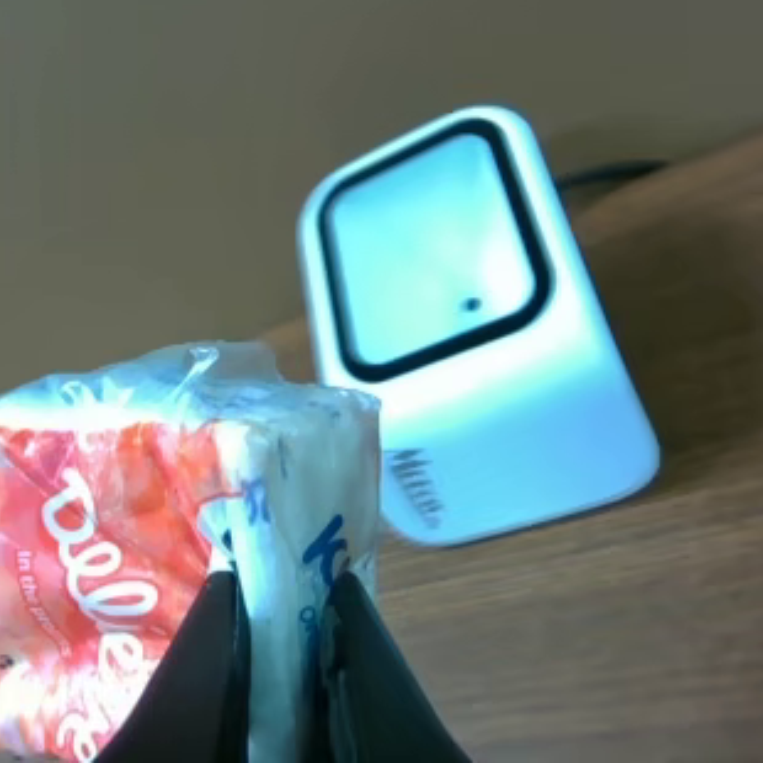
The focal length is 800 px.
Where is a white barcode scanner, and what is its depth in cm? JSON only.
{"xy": [456, 321], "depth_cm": 25.7}
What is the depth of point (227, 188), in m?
0.379
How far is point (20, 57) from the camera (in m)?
0.344
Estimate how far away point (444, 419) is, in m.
0.245
